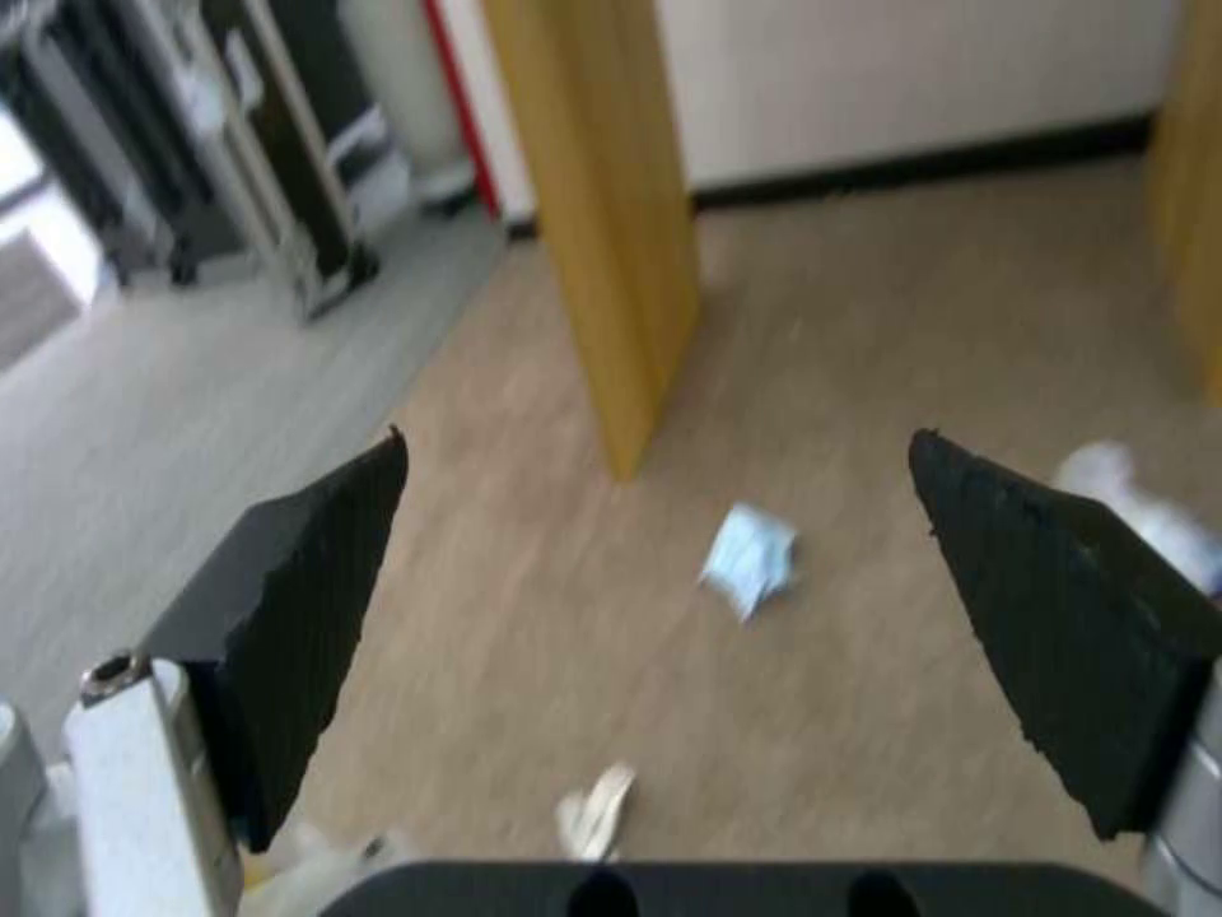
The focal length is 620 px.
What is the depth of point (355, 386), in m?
1.32
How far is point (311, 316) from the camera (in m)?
1.66
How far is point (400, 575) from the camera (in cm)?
89.4
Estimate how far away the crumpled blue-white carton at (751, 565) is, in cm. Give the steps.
True size ≈ 9.4 cm
Endpoints: (711, 545), (788, 583)
Apparent size = √((788 - 711)² + (583 - 545)²) = 86 px
Depth = focal length × true size / apparent size = 620 × 9.4 / 86 = 67.8 cm
